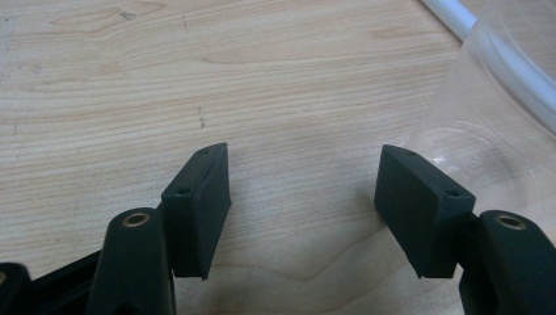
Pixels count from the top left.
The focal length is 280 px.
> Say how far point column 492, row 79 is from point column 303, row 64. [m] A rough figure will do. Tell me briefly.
Roughly 0.09 m.
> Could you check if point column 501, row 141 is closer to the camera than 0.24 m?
Yes.
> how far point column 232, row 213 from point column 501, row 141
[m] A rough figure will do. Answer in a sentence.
I'd say 0.12 m.
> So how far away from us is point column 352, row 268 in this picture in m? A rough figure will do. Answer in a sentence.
It's 0.10 m away.
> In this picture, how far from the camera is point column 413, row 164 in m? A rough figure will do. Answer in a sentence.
The depth is 0.08 m.
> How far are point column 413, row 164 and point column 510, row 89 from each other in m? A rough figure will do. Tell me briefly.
Somewhere around 0.10 m.
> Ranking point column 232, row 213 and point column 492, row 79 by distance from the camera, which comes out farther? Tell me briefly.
Point column 492, row 79.
